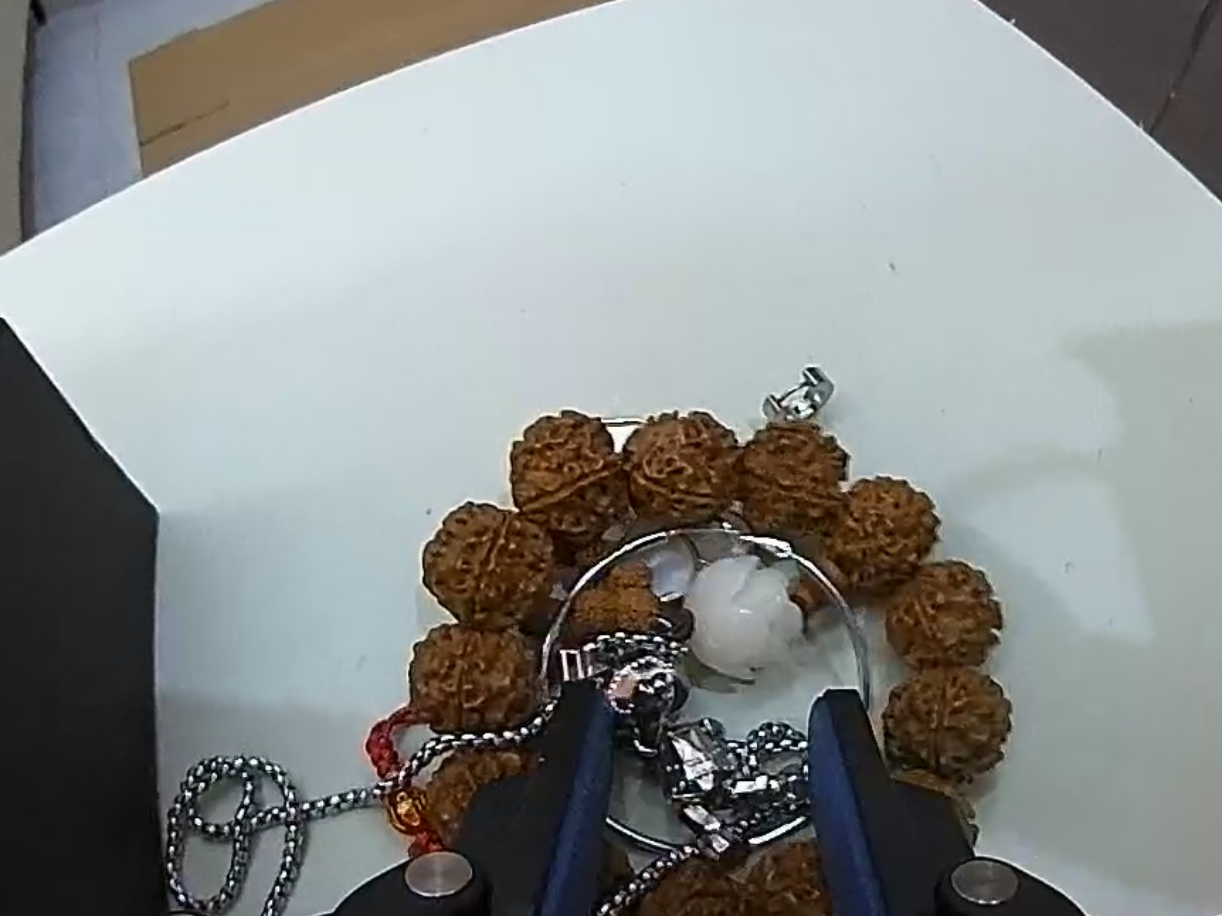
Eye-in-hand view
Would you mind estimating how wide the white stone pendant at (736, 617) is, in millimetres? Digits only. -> 19
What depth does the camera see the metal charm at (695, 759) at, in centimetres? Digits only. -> 12.0
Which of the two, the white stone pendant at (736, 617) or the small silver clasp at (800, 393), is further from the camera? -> small silver clasp
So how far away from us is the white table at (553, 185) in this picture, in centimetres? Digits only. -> 18.8
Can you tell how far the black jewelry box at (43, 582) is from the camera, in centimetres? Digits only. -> 9.7
